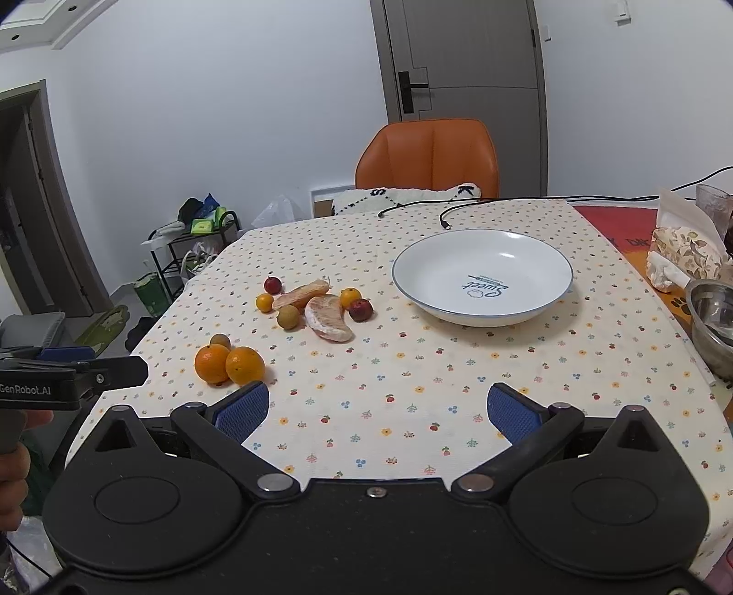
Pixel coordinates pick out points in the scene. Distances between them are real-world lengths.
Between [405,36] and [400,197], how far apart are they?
3.770 feet

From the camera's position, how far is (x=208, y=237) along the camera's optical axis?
1.893 meters

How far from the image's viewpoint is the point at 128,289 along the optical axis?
2369 mm

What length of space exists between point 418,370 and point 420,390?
25 mm

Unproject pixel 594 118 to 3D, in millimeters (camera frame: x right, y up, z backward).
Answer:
(924, 785, -1082)

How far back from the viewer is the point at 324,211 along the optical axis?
190.2 cm

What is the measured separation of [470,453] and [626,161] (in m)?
1.288

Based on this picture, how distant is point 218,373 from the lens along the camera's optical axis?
1.036 feet

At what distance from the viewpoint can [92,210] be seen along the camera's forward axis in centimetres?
200.6

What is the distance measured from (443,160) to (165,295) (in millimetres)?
2000

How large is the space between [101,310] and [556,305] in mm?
3190

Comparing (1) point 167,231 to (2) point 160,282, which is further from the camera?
(2) point 160,282

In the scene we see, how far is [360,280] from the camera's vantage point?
46.9cm

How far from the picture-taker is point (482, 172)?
93.0cm

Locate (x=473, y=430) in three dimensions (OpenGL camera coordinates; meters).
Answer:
(0.075, -0.099, -0.246)

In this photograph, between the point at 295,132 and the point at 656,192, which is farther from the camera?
the point at 295,132

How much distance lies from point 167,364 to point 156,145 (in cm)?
216.6

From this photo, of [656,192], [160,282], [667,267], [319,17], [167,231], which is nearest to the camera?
[667,267]

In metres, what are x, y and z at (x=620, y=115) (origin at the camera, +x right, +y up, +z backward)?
(0.908, 0.699, -0.891)

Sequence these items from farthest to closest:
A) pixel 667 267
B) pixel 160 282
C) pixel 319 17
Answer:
1. pixel 160 282
2. pixel 319 17
3. pixel 667 267

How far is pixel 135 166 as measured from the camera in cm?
183.3

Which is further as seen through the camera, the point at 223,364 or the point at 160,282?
the point at 160,282

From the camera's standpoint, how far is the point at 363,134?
1738 mm
